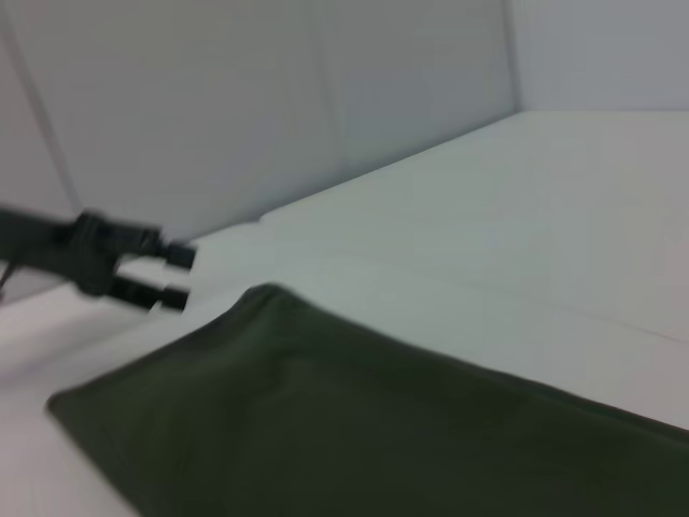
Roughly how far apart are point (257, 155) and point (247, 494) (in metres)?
0.619

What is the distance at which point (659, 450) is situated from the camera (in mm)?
343

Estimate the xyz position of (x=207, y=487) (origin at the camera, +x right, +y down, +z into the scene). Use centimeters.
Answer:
(-8.2, 13.0, 37.7)

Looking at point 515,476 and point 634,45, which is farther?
point 634,45

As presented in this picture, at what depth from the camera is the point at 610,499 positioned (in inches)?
12.53

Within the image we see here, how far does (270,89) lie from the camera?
90.6 cm

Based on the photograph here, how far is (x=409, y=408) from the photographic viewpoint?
418mm

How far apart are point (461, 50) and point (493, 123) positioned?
15.1 centimetres

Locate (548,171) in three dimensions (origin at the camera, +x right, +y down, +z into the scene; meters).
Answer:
(0.256, -0.115, 0.848)

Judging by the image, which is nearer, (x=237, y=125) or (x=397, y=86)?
(x=237, y=125)

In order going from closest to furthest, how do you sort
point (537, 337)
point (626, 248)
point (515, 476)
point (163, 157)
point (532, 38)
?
point (515, 476)
point (537, 337)
point (626, 248)
point (163, 157)
point (532, 38)

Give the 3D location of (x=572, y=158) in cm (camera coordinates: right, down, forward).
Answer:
(29.7, -13.6, 87.9)

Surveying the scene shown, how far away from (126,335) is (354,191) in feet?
1.397

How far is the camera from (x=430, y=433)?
392 mm

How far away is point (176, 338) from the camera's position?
587mm

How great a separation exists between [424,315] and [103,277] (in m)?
0.282

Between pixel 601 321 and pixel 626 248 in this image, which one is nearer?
pixel 601 321

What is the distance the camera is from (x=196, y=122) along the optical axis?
0.853 metres

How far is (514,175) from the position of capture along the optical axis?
33.94 inches

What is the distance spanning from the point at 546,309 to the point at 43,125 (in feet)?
1.923

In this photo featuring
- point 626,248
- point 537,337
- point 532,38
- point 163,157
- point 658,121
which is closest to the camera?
point 537,337

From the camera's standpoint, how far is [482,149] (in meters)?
1.022

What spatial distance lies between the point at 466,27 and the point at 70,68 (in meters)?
0.638
